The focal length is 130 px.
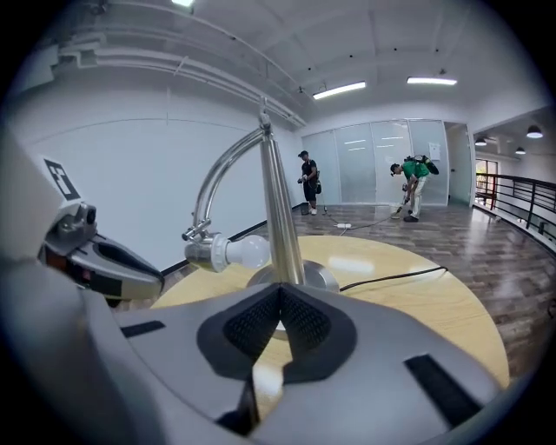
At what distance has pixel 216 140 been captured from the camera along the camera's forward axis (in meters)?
2.120

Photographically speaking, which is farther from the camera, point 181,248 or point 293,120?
point 293,120

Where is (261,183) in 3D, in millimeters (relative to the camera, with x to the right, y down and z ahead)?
(-413, -863, 3119)

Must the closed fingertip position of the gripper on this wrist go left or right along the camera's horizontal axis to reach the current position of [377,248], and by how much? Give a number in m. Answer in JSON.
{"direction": "right", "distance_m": 0.268}

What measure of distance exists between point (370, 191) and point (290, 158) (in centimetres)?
276.3

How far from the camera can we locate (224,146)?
7.447 feet

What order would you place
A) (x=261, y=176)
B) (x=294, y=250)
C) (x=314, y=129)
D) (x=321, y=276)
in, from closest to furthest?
(x=294, y=250), (x=321, y=276), (x=261, y=176), (x=314, y=129)

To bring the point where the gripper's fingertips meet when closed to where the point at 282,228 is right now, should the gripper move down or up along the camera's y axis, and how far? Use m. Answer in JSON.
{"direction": "up", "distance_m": 0.042}

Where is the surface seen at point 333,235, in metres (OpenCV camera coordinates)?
(0.906, 0.261, 2.057)

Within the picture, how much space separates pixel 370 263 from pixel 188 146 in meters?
2.569

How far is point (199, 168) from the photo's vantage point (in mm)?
1930

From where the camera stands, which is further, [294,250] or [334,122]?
[334,122]

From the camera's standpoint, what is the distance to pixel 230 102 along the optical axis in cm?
221.9

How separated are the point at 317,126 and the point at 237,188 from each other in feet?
11.775

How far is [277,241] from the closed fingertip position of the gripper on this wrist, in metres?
0.061

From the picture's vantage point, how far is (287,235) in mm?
157

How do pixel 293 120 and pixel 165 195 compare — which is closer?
pixel 165 195

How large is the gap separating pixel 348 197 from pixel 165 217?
4.643 meters

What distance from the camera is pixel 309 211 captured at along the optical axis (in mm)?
3621

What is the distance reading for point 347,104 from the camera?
306.0cm

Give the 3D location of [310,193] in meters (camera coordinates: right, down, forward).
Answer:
(0.821, -0.654, 3.229)

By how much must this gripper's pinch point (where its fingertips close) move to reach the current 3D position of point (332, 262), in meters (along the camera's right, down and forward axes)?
(0.134, 0.048, 0.181)

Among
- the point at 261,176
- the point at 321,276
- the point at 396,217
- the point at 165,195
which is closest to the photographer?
the point at 321,276

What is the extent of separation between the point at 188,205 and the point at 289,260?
2219 millimetres

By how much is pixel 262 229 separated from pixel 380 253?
8.734ft

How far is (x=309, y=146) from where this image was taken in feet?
13.955

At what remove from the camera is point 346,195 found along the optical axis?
13.066 ft
